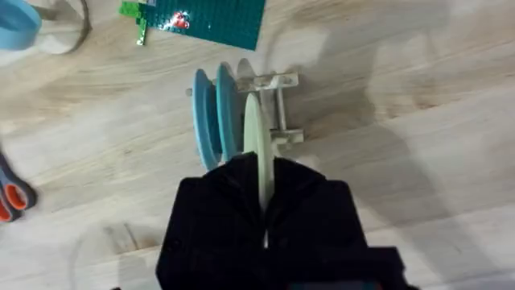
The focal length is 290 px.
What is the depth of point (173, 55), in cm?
38.3
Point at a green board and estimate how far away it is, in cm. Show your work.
Position in the image: (224, 20)
Endpoints: (147, 24), (260, 24)
Apparent size = 260 - 147 = 113 px
True size ≈ 14.6 cm
Distance = focal length * true size / apparent size = 290 * 14.6 / 113 = 37.5 cm
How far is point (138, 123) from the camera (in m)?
0.41
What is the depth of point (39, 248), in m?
0.48
